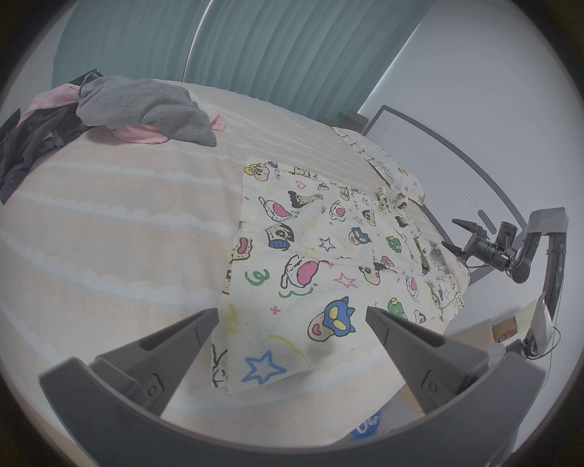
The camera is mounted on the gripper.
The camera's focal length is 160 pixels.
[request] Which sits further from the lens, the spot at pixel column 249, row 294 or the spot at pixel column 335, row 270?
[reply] spot at pixel column 335, row 270
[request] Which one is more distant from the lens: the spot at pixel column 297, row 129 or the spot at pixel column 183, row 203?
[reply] spot at pixel column 297, row 129
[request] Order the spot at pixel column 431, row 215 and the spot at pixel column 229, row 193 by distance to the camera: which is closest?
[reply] spot at pixel column 229, row 193
